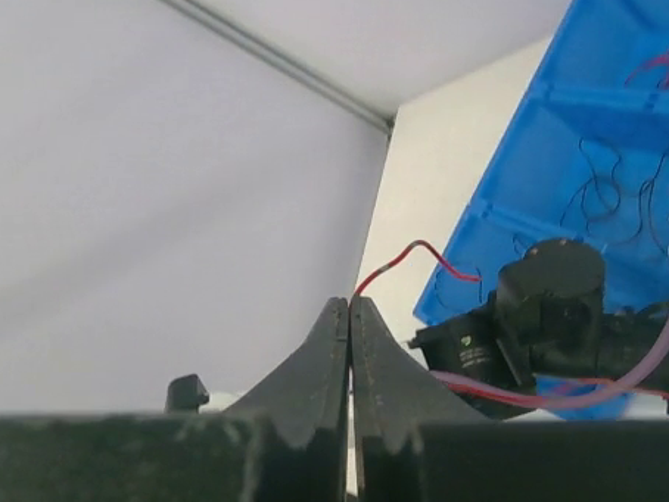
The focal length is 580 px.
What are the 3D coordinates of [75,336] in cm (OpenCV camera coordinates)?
(-37.4, 12.3, 84.4)

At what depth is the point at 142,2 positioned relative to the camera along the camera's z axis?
3.085 ft

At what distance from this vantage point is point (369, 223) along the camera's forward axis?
115.6cm

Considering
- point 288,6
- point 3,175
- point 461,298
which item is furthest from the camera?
point 288,6

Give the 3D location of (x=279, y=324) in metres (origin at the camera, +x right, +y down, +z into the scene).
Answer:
(-0.097, 0.130, 1.027)

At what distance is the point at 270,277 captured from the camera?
1027 mm

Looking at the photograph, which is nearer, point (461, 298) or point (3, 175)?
point (461, 298)

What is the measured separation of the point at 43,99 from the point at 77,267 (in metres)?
0.252

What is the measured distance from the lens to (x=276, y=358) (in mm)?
1018

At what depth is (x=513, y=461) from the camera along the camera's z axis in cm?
3.2

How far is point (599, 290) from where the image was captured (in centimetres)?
37.3

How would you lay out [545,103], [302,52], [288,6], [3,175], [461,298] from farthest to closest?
[302,52] > [288,6] > [3,175] > [461,298] > [545,103]

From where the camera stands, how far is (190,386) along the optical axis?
0.452 meters

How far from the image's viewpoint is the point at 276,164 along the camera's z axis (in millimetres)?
1053

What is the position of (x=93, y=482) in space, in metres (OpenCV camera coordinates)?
(-0.013, 0.013, 0.032)

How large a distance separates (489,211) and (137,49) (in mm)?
635

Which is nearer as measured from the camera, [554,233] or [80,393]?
[554,233]

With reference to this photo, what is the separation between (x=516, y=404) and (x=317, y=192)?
741 mm

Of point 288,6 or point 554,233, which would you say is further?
point 288,6

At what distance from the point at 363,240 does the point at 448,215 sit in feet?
0.942

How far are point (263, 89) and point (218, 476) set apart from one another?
1073 millimetres

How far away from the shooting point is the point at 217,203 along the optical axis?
0.983m

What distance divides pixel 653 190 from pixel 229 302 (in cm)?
65.9
